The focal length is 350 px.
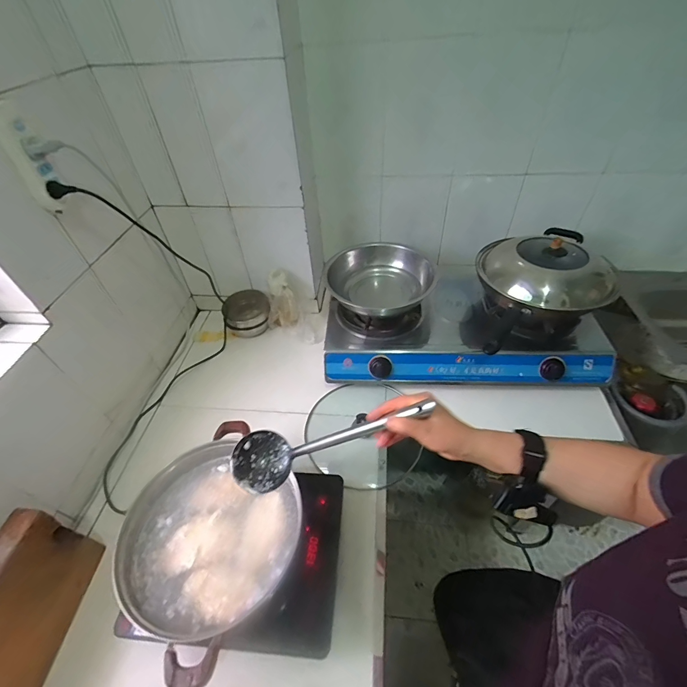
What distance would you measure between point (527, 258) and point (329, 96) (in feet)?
2.133

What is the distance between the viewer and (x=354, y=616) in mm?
594

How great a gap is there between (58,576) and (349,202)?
112.1 cm

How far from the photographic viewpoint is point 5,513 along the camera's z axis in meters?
0.601

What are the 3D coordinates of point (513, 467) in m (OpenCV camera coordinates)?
(0.197, 0.143, 0.406)

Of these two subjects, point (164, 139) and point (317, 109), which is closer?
point (164, 139)

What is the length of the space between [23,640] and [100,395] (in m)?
0.418

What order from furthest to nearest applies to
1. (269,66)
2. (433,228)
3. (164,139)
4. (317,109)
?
(433,228), (317,109), (164,139), (269,66)

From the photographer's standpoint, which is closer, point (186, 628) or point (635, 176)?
point (186, 628)

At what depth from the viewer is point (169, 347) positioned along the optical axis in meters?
1.004

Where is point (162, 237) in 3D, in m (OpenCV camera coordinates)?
(-0.515, -0.302, 1.000)

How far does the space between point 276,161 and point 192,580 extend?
86.3 cm

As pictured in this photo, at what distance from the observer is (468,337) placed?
947mm

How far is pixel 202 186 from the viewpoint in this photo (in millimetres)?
908

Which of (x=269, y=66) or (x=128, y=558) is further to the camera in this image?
(x=269, y=66)

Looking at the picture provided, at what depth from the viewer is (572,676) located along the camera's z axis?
0.234m

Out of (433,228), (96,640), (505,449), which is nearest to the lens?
(505,449)

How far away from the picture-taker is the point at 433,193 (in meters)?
1.041

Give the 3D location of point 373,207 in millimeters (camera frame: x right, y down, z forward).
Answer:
(98, -439, 1136)

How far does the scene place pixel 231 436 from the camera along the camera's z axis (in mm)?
677

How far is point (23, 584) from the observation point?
1.746 feet

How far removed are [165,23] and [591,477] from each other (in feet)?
3.363

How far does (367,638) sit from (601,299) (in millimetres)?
825
